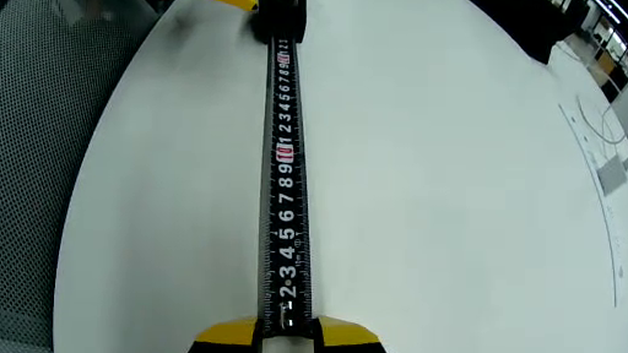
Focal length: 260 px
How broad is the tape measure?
2.4 centimetres

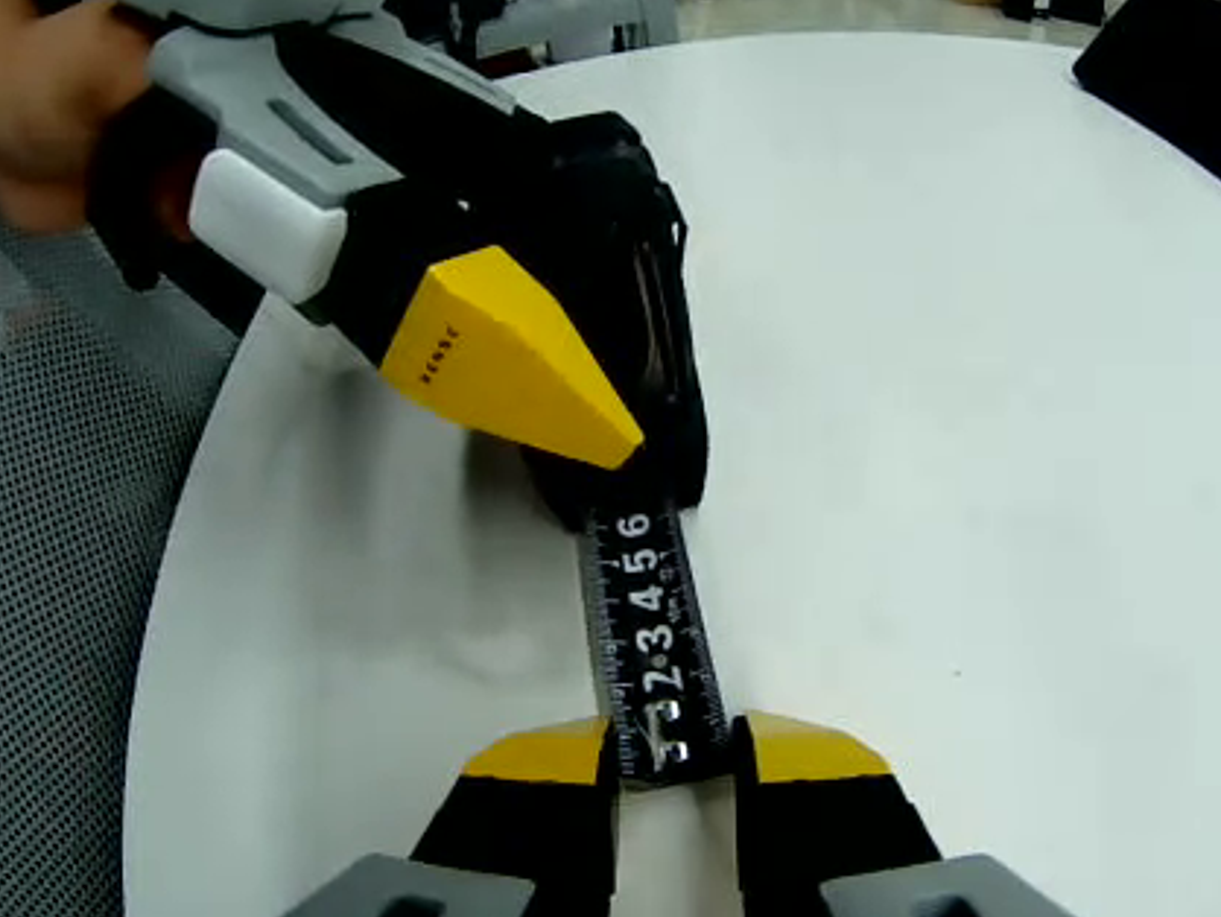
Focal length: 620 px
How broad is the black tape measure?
2.3 centimetres

